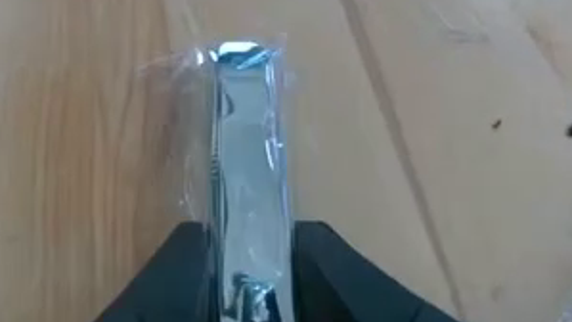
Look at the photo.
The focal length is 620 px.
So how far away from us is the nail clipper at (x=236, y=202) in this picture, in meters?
approximately 0.105 meters

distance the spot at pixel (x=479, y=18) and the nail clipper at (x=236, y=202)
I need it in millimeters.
approximately 79 millimeters

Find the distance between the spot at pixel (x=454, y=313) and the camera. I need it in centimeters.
approximately 10.6 centimeters

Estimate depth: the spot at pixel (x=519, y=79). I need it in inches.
approximately 5.5 inches

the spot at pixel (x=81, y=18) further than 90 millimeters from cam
yes

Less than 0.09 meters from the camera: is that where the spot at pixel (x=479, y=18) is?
no

